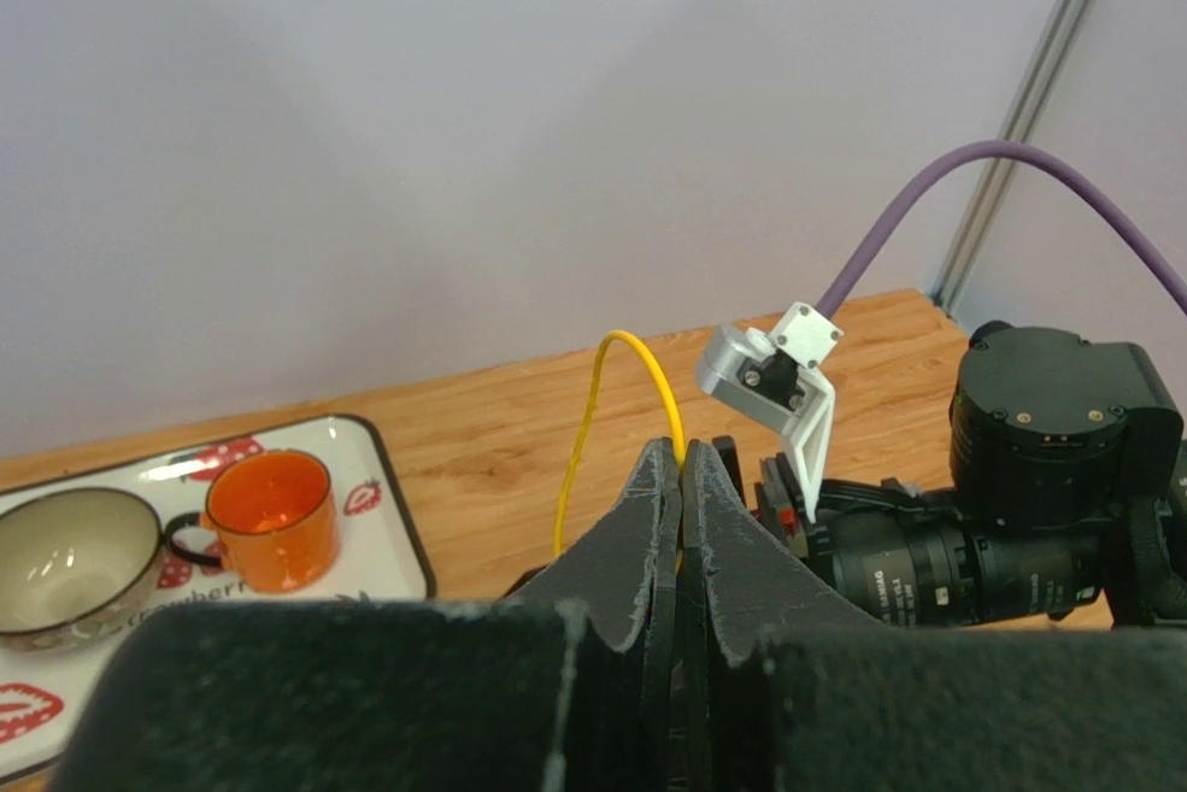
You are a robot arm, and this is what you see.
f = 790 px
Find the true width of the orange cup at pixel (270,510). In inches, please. 4.2 in
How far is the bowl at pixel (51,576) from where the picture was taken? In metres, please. 0.585 m
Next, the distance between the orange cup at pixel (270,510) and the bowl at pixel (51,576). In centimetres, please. 15.7 cm
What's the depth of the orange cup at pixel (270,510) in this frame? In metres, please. 0.629 m
